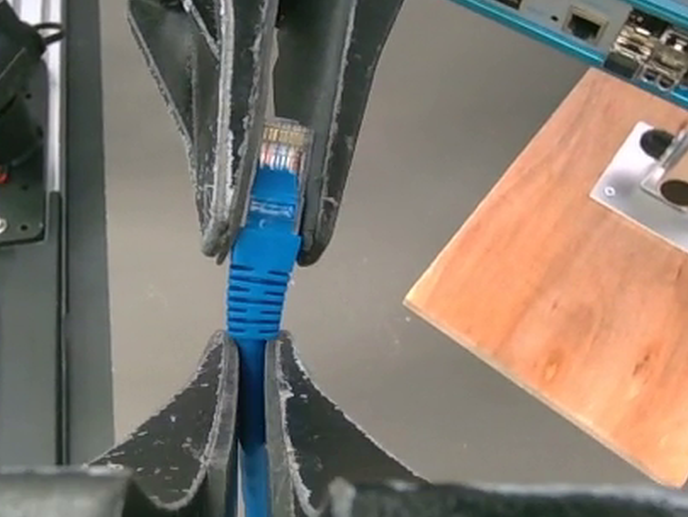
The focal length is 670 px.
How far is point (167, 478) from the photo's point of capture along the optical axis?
0.073m

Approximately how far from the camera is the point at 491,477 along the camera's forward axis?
0.465 metres

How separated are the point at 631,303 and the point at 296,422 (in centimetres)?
48.2

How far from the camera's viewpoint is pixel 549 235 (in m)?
0.549

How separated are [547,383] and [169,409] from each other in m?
0.433

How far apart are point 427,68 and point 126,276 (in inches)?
13.25

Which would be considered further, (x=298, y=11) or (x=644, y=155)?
(x=644, y=155)

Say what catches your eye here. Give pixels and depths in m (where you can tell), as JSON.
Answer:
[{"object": "orange-brown wooden square", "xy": [580, 303], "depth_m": 0.521}, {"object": "blue cable", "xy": [260, 289]}, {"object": "plug", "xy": [277, 167], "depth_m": 0.128}]

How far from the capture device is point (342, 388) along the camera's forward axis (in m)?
0.486

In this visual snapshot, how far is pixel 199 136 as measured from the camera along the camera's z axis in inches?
5.44

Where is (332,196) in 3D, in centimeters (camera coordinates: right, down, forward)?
(-0.3, -1.2, 13.1)

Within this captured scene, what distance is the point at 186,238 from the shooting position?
53.4 centimetres

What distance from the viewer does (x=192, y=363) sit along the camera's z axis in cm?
48.6

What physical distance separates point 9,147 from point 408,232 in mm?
333

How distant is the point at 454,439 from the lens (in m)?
0.474

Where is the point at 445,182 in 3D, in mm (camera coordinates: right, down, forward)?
(85, -64, 575)

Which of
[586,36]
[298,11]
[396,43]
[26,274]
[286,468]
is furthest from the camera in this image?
[396,43]

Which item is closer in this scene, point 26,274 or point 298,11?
point 298,11
